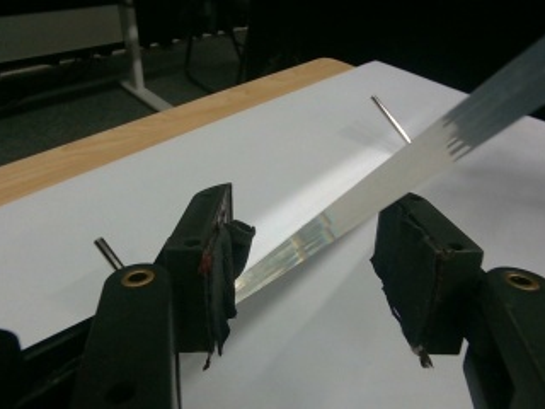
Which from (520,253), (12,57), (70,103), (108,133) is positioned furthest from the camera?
(70,103)

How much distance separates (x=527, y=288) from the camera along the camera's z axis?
0.064m

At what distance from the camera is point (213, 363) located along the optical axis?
203mm

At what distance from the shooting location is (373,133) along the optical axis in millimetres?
424

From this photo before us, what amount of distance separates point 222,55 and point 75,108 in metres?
1.044

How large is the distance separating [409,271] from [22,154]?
1.610m

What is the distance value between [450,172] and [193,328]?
14.26 inches

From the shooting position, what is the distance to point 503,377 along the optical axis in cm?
6.1

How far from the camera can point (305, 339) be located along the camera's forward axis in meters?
0.219

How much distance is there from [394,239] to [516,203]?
0.328 meters

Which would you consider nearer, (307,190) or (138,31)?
(307,190)

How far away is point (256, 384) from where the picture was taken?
7.74 inches

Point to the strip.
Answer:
[355, 205]

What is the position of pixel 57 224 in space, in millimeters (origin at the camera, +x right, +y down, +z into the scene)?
(-158, 14, 270)

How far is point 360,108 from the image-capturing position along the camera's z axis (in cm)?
47.4

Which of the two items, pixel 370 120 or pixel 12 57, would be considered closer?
pixel 370 120

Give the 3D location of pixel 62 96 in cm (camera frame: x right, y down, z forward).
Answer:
(-99.5, -51.2, 173.8)

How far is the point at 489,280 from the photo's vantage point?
6.6 centimetres
